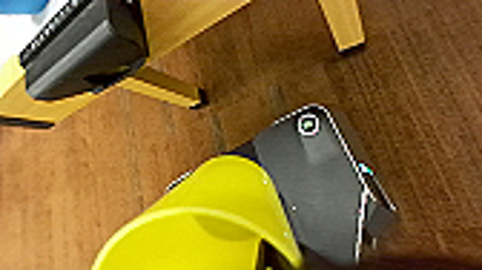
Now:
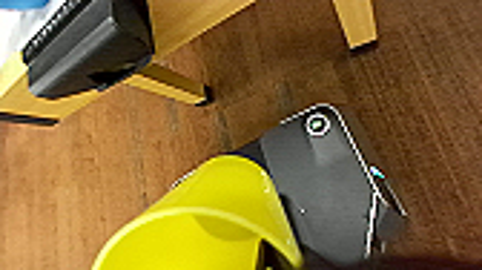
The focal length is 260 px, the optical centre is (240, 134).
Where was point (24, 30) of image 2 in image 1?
[21, 34]
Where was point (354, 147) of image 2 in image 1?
[342, 145]
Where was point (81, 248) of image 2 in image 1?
[77, 254]
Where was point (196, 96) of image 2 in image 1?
[190, 99]
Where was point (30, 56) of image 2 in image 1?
[27, 59]
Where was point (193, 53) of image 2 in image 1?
[187, 56]
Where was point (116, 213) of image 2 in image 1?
[111, 218]
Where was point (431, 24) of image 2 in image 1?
[416, 27]
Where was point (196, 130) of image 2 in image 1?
[190, 133]
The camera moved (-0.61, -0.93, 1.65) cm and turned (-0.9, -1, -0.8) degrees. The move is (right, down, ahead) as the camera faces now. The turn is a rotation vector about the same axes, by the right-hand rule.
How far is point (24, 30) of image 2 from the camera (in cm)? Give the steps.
In image 1: (21, 34)
Lens distortion: small
Corrected for the turn = (21, 34) rotated by (0.9, 1, 0.8) degrees = (29, 28)
Disparity in x = 29 − 24 = 5 px, too small to triangulate
Depth ≈ 44.0 cm
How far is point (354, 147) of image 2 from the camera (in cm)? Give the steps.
In image 1: (342, 145)
Lens distortion: small
Corrected for the turn = (342, 145) rotated by (0.9, 1, 0.8) degrees = (347, 142)
Disparity in x = 347 − 354 = -7 px, too small to triangulate
Depth ≈ 59.5 cm
